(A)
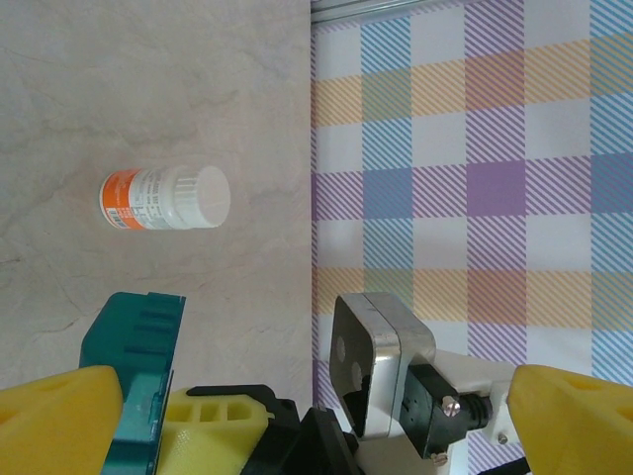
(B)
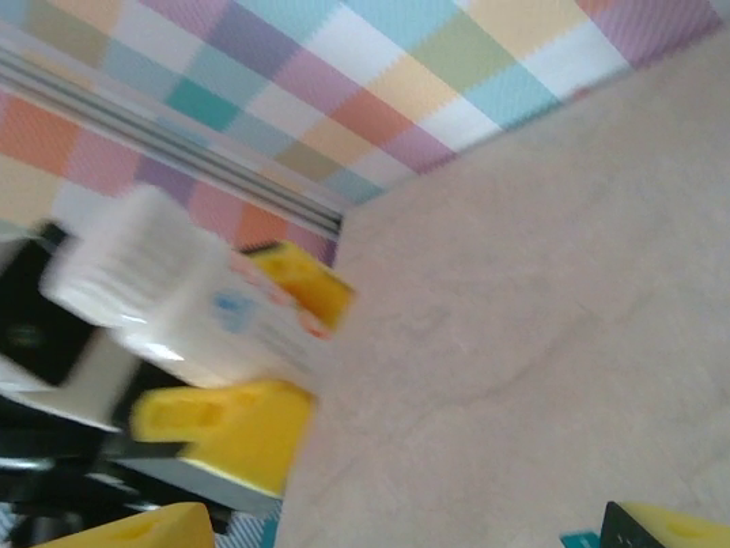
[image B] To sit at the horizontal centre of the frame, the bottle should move right.
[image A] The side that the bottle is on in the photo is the left.
